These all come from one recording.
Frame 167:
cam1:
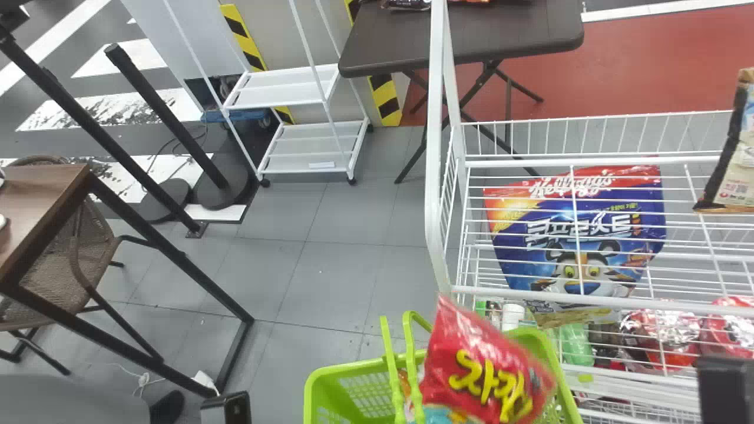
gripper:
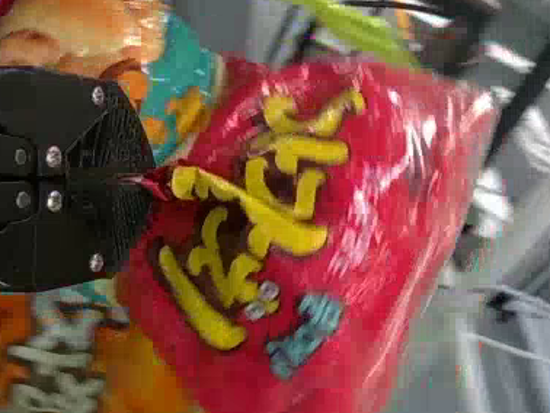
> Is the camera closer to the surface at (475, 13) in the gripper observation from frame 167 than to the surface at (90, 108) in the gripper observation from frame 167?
no
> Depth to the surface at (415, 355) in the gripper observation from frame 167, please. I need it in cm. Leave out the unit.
34.3
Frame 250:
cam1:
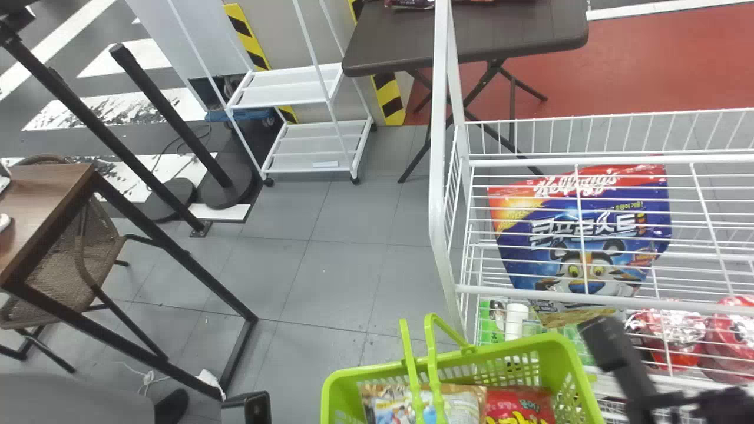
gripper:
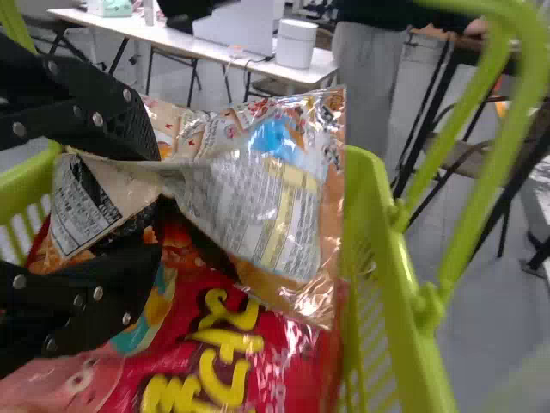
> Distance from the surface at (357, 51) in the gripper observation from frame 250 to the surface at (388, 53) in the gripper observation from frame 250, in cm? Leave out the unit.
11.4
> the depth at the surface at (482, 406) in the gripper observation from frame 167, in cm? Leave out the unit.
27.7
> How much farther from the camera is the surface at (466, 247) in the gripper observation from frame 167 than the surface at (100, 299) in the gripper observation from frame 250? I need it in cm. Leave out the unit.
214.2
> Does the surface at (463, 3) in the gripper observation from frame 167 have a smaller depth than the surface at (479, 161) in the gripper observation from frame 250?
yes
